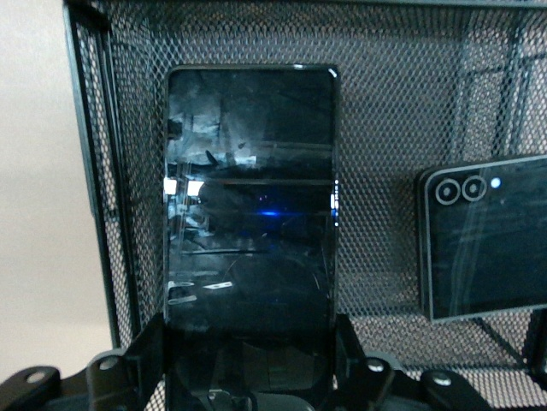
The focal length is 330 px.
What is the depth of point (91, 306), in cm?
31.6
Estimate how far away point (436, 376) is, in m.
0.10
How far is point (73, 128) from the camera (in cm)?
27.6
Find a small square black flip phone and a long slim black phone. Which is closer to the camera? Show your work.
Small square black flip phone: at (484, 235), depth ≈ 16.5 cm
Long slim black phone: at (249, 206), depth ≈ 13.7 cm
Comparison: 13.7 < 16.5
Answer: long slim black phone
